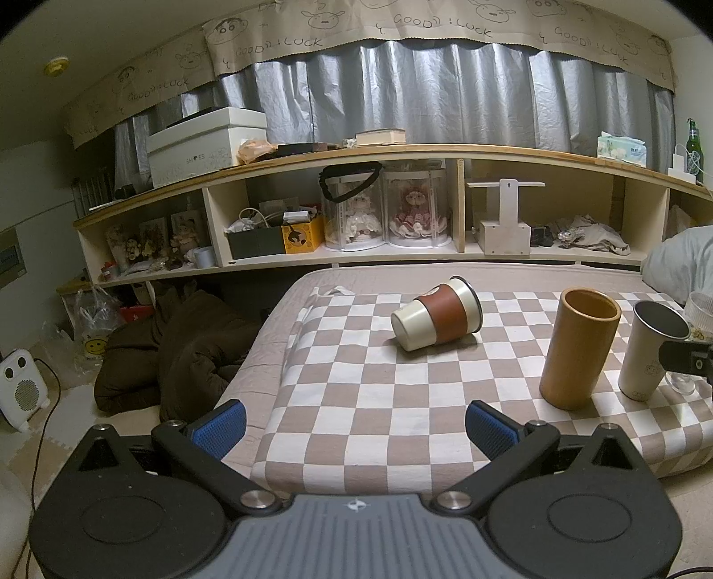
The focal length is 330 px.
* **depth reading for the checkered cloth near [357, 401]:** 37cm.
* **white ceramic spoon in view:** No.
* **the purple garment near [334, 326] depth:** Not in frame.
